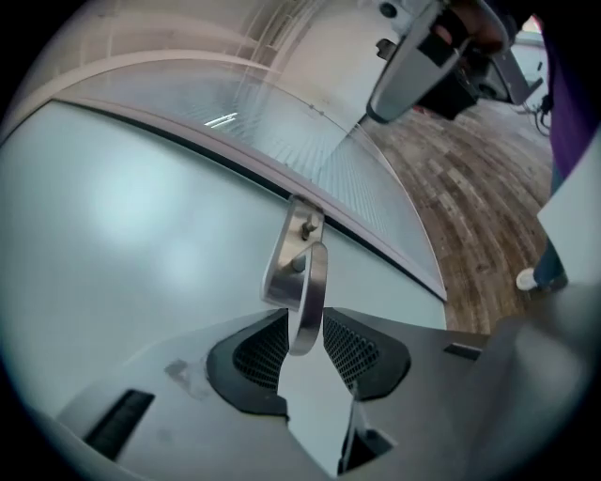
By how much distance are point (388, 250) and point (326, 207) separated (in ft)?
0.772

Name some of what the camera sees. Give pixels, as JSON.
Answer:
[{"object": "lever", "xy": [305, 281]}]

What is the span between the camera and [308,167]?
375 mm

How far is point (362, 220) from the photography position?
1.124 ft

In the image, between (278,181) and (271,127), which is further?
(271,127)

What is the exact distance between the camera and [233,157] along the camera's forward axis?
217 mm

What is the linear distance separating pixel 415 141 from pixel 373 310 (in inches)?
81.54

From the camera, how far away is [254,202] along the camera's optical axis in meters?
0.233

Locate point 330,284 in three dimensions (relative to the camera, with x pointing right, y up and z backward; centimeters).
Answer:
(4.8, -7.9, -24.0)

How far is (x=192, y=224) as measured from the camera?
162 mm

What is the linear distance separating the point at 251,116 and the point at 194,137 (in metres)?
0.291

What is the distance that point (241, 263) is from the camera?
177mm

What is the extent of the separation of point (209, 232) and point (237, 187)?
3.87 inches

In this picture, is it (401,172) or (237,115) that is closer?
(237,115)

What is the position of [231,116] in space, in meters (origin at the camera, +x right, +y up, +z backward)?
(-0.207, 0.359, -0.310)

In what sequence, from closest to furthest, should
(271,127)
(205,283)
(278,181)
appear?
(205,283) < (278,181) < (271,127)

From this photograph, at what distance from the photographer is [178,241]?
0.472 feet

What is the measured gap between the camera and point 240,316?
0.484 ft
